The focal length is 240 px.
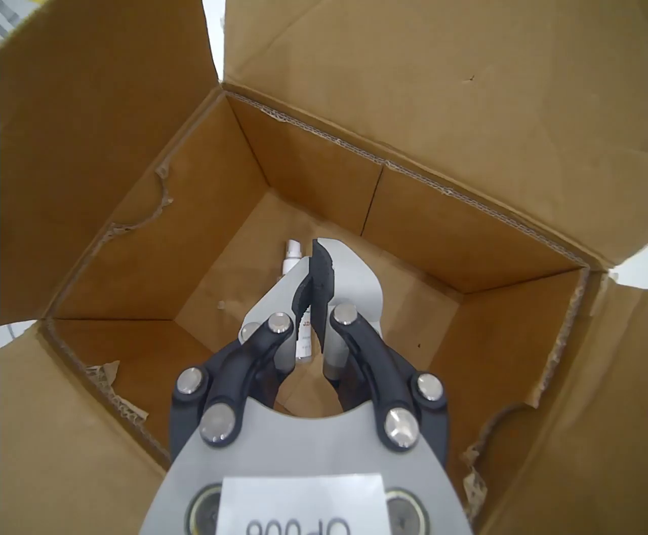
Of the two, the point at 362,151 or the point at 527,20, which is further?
the point at 362,151

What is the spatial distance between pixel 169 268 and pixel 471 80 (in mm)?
284

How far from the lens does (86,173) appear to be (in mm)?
132

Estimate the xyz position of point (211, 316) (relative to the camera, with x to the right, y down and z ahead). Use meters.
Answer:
(-0.130, 0.072, 0.302)

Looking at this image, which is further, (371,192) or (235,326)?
(235,326)

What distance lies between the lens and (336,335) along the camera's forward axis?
8.4 centimetres

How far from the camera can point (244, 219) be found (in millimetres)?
325

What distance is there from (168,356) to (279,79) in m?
0.251

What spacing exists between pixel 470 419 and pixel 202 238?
0.290 metres

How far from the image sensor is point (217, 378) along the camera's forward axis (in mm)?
68

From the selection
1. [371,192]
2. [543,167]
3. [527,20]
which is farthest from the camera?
[371,192]

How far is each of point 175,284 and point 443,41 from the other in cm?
30.5

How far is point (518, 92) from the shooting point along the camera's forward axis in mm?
111

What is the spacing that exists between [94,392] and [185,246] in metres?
0.147

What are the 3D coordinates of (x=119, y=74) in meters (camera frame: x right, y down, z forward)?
(-0.099, -0.093, 0.114)

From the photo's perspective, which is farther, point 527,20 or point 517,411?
point 517,411

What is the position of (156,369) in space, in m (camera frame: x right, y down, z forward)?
(-0.130, 0.090, 0.194)

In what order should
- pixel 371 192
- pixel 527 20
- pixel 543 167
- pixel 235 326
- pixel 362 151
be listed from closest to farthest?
pixel 527 20 → pixel 543 167 → pixel 362 151 → pixel 371 192 → pixel 235 326

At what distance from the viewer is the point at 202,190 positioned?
0.231 metres

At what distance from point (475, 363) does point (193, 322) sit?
30.4 cm

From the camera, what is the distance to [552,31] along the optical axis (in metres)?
0.093

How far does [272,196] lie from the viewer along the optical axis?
332mm

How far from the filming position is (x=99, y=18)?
0.091m
